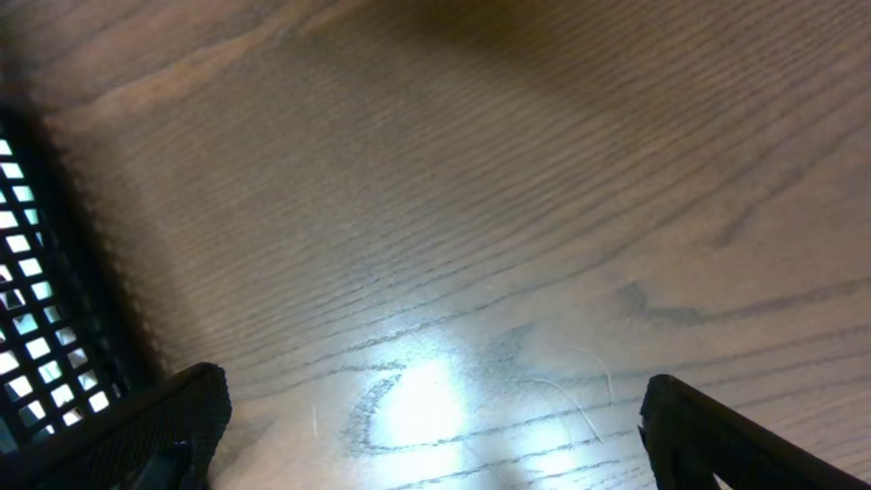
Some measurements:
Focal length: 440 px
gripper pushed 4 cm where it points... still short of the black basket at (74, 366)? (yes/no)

Yes

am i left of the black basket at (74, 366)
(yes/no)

No

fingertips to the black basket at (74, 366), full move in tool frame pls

17.4 cm to the left / 7.2 cm down / 9.5 cm forward

